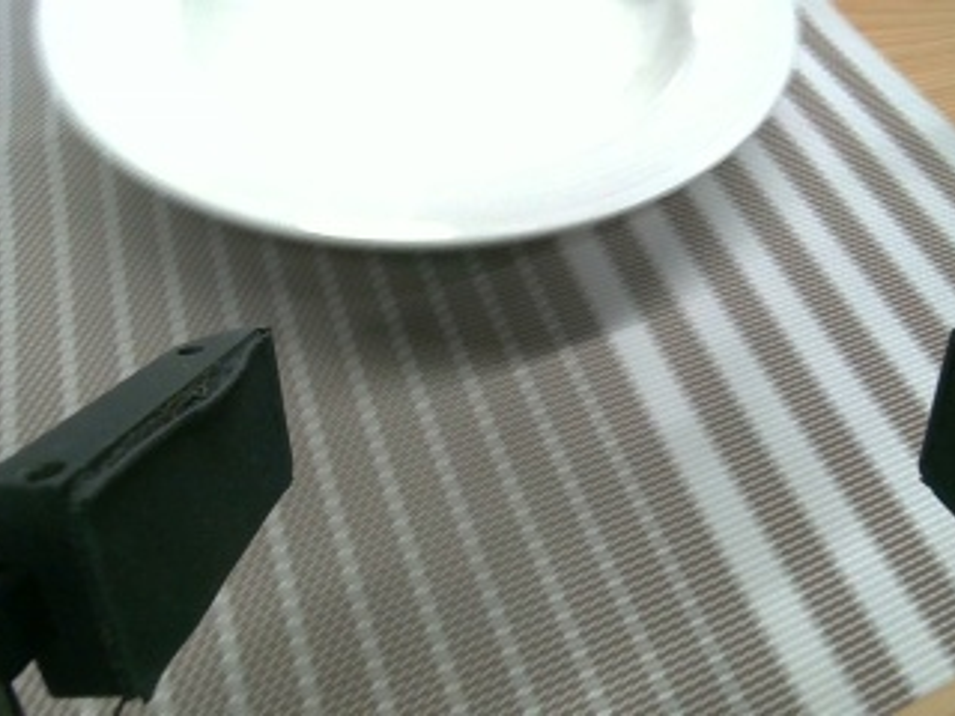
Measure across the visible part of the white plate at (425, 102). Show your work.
Actual size ≈ 16.1 cm
Edge pixels: (76, 123), (759, 123)
Size in the image = 759 - 76 = 683 px
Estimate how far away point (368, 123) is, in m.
0.193
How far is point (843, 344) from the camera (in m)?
0.173
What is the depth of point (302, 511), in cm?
14.1
